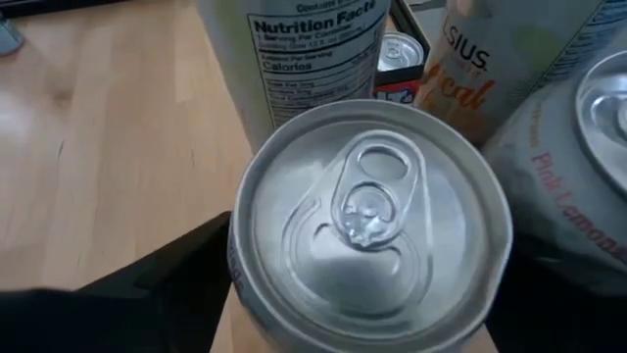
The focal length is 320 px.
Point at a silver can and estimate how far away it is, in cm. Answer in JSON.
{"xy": [370, 234], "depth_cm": 6.9}
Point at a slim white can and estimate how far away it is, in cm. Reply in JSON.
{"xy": [297, 47], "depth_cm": 8.1}
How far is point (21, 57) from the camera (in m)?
0.479
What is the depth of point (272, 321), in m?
0.065
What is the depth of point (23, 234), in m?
0.344
